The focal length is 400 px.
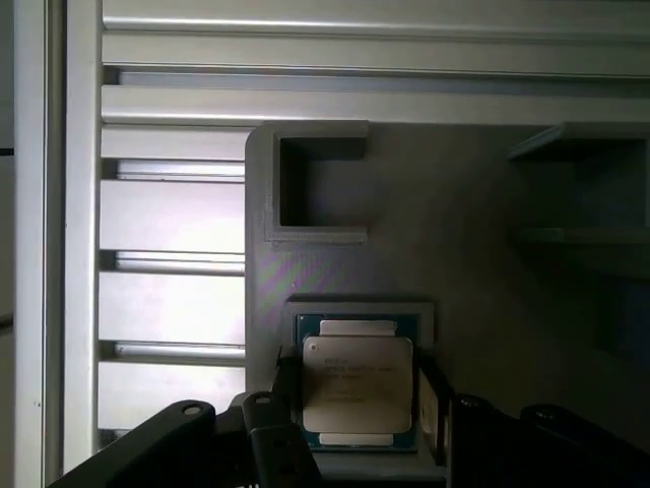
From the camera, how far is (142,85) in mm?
170

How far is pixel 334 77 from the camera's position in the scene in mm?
169

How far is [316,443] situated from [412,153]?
0.403 feet

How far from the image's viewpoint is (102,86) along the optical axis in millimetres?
169

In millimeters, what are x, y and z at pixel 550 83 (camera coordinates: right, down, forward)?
(95, -70, 168)

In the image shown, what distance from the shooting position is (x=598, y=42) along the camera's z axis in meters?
0.166

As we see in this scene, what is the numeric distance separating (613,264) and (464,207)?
6.6cm

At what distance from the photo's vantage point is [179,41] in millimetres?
169

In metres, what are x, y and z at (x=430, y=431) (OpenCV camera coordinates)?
(0.033, 0.059, 0.128)

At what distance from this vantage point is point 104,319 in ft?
0.571

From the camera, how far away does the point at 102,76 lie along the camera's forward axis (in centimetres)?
17.0

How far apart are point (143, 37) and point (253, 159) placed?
7.1 cm

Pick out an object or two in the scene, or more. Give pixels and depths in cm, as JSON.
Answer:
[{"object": "cpu", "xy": [355, 371], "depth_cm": 15.3}, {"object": "grey fixture plate", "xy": [306, 255], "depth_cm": 16.4}]

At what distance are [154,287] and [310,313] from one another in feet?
0.231

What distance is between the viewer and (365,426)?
0.508ft
